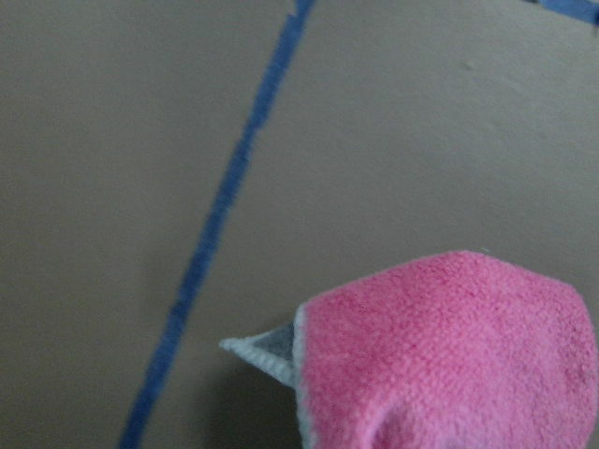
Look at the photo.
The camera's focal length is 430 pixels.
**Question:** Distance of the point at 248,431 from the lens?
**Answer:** around 194 mm

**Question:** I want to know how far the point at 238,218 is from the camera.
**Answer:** around 201 mm

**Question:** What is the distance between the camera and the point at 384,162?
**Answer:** around 197 mm

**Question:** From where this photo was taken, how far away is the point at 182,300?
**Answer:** around 201 mm

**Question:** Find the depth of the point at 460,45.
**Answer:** around 197 mm

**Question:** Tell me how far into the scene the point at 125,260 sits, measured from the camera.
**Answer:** around 205 mm

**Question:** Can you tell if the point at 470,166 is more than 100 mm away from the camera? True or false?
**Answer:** true

